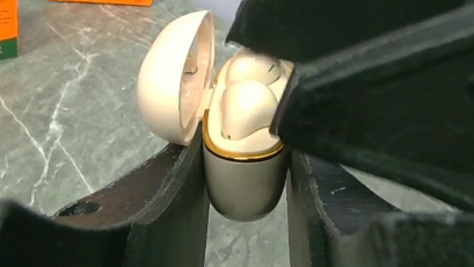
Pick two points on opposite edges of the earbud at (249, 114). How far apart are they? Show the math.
Real size ≈ 1.4 cm
Edges: (249, 80), (249, 134)
Size in pixels = 134 - 80 = 54 px
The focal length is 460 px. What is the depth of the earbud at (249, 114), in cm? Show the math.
Distance from the camera = focal length × real size / size in pixels = 460 × 1.4 / 54 = 11.9 cm
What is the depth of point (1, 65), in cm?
54.2
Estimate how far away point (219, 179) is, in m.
0.093
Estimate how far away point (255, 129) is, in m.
0.113
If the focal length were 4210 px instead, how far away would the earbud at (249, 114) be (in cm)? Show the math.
Distance from the camera = focal length × real size / size in pixels = 4210 × 1.4 / 54 = 109.1 cm
